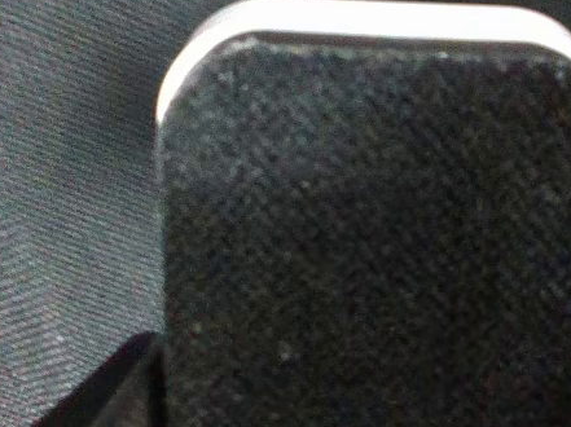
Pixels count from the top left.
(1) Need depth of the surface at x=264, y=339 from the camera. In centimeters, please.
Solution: around 9.9 centimeters
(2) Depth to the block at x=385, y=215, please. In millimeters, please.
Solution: around 93 millimeters
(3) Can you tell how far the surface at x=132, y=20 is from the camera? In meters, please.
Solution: around 0.148 meters
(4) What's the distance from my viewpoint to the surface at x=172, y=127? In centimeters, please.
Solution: around 9.2 centimeters
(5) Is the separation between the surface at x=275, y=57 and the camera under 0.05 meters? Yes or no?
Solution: no
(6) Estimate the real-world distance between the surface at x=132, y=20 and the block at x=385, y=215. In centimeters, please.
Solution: around 7.7 centimeters
